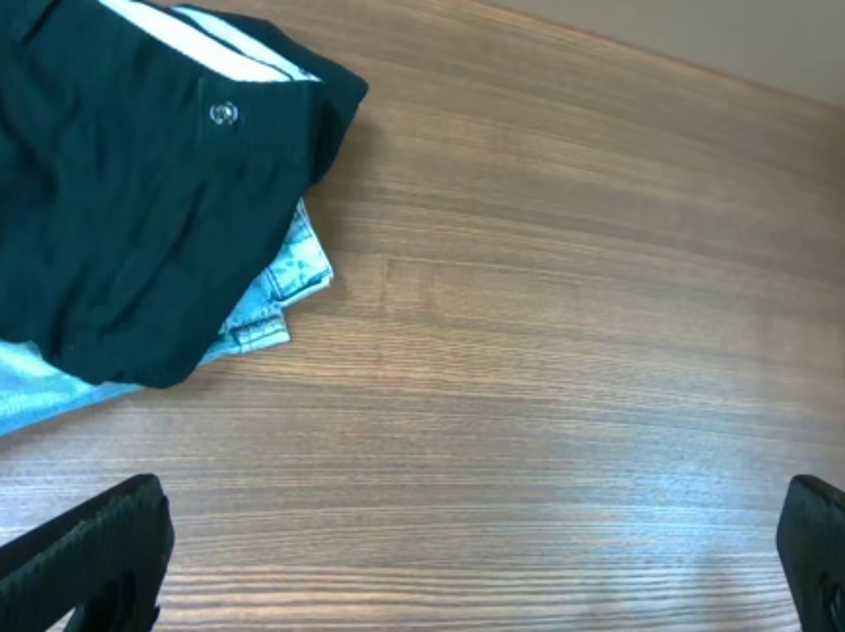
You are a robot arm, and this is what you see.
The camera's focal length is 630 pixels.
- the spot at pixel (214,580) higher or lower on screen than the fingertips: lower
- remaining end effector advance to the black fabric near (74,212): 260 mm
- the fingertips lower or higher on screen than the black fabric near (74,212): lower
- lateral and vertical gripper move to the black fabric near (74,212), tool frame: left by 226 mm; down by 46 mm
